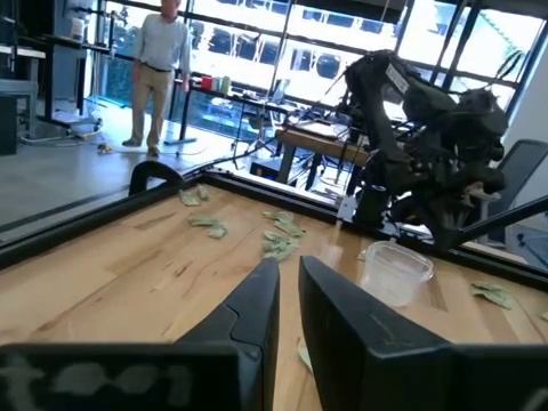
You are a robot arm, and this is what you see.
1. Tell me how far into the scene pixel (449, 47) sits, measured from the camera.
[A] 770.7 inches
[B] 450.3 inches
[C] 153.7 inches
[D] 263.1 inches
[C]
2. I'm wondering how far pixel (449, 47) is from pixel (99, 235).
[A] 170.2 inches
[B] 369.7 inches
[A]
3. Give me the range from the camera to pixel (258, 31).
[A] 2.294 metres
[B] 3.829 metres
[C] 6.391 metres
[B]
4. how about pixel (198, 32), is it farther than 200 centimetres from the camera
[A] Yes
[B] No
[A]
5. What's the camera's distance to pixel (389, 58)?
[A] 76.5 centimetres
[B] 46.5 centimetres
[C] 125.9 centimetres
[A]
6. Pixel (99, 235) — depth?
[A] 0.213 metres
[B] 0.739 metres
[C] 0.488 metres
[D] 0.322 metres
[C]
